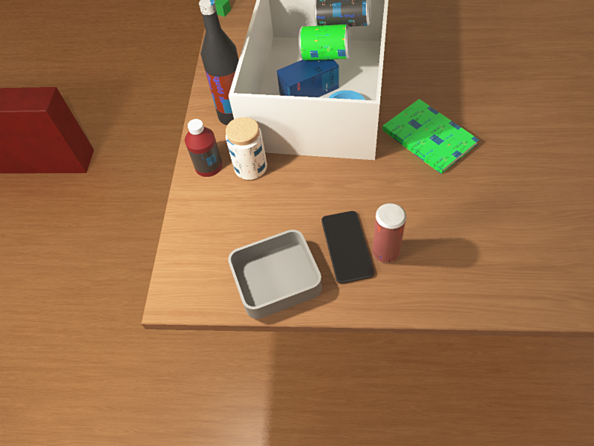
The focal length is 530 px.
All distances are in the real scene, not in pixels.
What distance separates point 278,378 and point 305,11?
120.2 cm

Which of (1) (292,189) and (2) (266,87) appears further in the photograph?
(2) (266,87)

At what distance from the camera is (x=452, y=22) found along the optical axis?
1388 millimetres

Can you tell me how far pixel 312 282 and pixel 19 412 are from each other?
1420 mm

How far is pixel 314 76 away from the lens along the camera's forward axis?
3.964 ft

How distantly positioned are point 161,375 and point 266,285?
1063mm

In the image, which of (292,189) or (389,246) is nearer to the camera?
(389,246)

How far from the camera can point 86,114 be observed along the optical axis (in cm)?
262.5

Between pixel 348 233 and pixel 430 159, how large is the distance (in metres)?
0.253

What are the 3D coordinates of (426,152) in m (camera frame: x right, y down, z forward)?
(0.280, -0.153, 1.142)

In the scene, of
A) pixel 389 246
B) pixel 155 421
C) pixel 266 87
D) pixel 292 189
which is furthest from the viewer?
pixel 155 421

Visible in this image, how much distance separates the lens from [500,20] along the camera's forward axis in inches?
54.31

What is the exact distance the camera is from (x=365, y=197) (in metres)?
1.108

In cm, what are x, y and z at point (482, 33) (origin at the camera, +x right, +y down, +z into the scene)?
(47.8, -48.6, 135.6)

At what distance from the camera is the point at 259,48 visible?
1253mm

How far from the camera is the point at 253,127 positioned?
3.489ft

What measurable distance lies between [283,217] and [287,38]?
563 millimetres

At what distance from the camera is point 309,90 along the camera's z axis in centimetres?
123.5

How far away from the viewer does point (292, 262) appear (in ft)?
3.388

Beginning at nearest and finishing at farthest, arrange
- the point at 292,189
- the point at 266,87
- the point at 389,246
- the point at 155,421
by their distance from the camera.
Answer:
the point at 389,246, the point at 292,189, the point at 266,87, the point at 155,421

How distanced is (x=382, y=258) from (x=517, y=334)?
0.276 meters

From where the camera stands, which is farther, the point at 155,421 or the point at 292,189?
the point at 155,421

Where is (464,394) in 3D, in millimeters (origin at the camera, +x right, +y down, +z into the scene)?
(565, 577, 1780)
